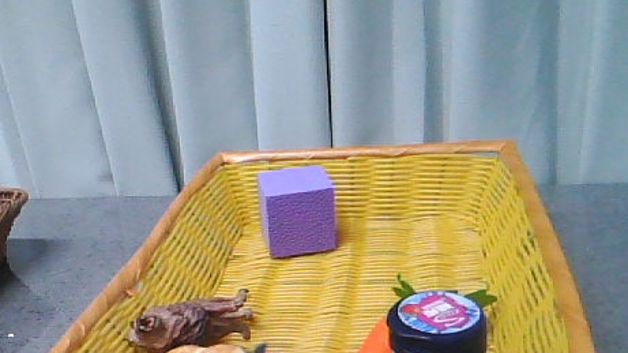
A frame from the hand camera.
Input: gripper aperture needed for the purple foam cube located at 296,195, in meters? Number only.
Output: 0.062
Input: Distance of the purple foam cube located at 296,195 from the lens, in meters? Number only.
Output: 0.567
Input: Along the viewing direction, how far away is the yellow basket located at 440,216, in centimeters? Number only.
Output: 62.9
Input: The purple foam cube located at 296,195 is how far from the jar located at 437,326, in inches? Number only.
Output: 10.0
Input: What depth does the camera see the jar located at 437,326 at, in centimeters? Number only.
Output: 33.2
